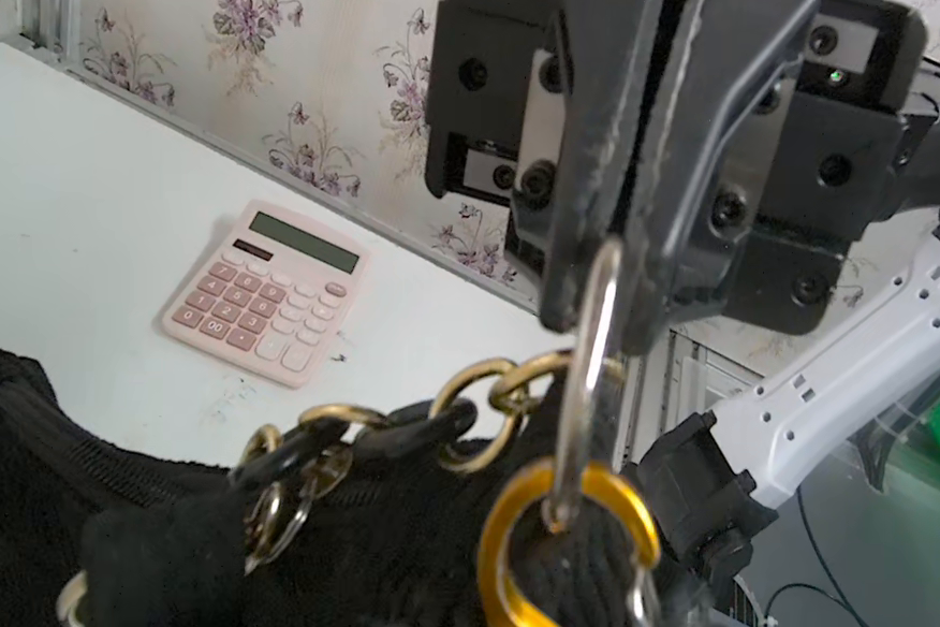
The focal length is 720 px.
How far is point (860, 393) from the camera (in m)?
0.455
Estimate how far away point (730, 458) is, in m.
0.485
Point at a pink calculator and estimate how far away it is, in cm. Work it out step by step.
Pixel: (264, 302)
Endpoints: (204, 259), (339, 324)
Size in pixels = √((339 − 204)² + (324 − 259)²) = 150 px
True size ≈ 12.2 cm
Distance from the camera = focal length × true size / size in pixels = 720 × 12.2 / 150 = 58.6 cm
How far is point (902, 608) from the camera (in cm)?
65.5
